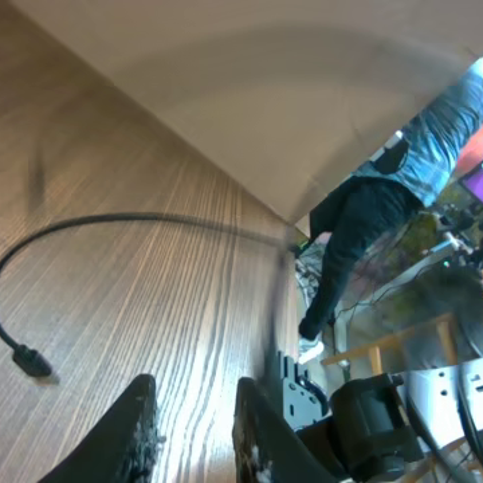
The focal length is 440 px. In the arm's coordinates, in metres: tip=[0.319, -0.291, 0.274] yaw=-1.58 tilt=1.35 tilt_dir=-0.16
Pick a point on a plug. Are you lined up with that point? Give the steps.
Plug: pixel (32, 361)
Where the gripper would land if lowered straight down: below the image
Error right in the image ≈ 0.018 m
Error up in the image ≈ 0.170 m
Image right, in the arm's axes = (cos(yaw), sin(yaw)) = (cos(-1.58), sin(-1.58)) = (-0.009, -1.000)
Image up, in the arm's axes = (-sin(yaw), cos(yaw)) = (1.000, -0.009)
Move = error right × image right + error up × image up = 0.018 × (-0.009, -1.000) + 0.170 × (1.000, -0.009) = (0.170, -0.020) m
New position = tip + move = (0.319, -0.291) + (0.170, -0.020) = (0.489, -0.311) m
Distance to move = √(0.170² + (-0.020)²) = 0.171 m
Lined up (within 0.02 m)? 0.171 ≥ 0.02, so no
